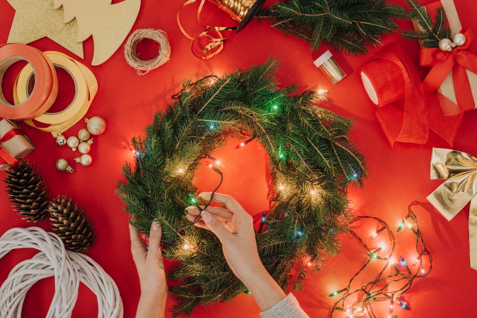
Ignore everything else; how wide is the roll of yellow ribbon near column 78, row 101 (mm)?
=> Probably around 143 millimeters.
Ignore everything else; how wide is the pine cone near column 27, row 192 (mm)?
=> Probably around 63 millimeters.
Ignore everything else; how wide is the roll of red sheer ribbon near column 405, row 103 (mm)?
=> Probably around 98 millimeters.
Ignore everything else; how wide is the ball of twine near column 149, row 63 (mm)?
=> Probably around 86 millimeters.
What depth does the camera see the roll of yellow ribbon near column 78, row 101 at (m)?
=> 0.650 meters or so.
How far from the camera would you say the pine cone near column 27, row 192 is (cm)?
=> 61.6 centimeters, roughly.
